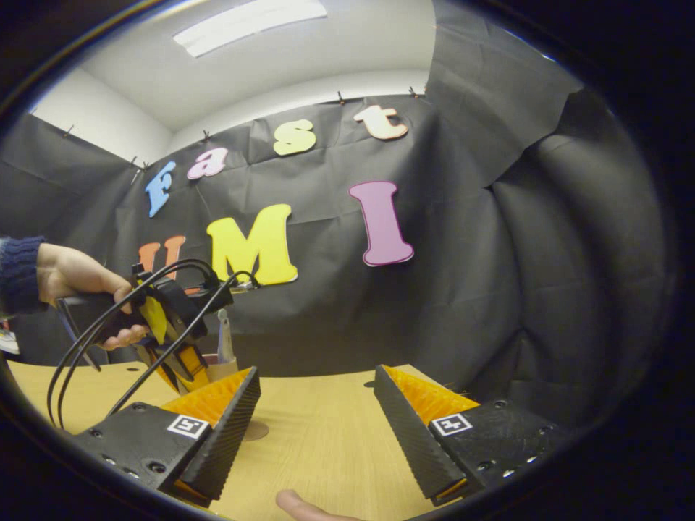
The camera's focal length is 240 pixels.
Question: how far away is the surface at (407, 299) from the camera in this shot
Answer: 65.7 cm

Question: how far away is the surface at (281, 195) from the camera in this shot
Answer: 82.7 cm

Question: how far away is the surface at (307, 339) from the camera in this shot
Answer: 66.5 cm

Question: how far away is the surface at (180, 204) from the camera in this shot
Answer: 92.0 cm

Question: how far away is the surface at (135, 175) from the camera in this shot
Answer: 106.6 cm

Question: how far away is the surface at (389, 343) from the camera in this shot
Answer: 64.5 cm

